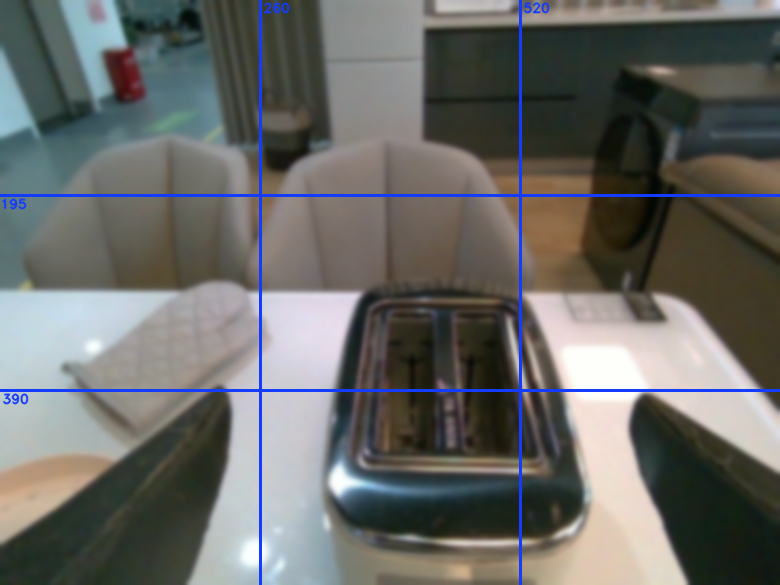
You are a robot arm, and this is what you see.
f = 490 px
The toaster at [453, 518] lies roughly 175 millimeters from the fingertips.
